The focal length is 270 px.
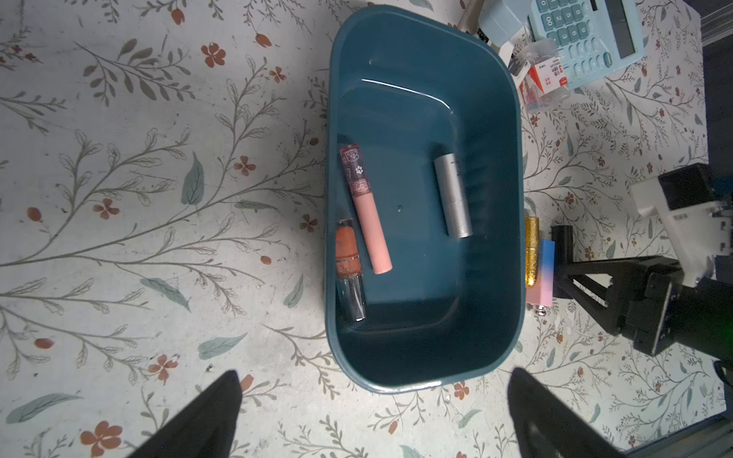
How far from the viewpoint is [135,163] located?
0.183 meters

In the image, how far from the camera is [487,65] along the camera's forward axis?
221mm

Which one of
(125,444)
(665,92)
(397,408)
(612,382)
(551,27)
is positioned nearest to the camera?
(125,444)

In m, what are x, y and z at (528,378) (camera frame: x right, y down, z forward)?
(0.052, 0.045, 0.086)

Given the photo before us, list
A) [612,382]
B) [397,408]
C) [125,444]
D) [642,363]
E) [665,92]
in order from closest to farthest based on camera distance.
[125,444], [397,408], [612,382], [642,363], [665,92]

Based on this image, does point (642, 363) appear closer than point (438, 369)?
No

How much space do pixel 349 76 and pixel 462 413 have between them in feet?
1.042

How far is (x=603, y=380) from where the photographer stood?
1.149ft

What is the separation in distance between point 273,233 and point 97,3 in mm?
178

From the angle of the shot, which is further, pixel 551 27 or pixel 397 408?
pixel 551 27

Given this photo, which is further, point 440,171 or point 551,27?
point 551,27

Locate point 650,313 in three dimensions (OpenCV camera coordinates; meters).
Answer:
(0.230, 0.064, 0.212)

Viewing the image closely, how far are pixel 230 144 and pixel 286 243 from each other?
80 millimetres

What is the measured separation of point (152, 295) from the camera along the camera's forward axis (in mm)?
183

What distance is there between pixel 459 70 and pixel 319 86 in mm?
122

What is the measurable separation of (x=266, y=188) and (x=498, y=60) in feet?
0.685

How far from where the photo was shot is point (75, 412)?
166 mm

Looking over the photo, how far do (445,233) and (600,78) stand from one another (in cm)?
35.7

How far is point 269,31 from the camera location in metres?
0.219

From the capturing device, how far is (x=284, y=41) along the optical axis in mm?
223

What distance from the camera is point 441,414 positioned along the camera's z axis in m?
0.258

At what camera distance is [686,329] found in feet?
0.685

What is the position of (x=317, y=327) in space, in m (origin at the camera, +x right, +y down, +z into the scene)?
(-0.039, 0.075, 0.220)
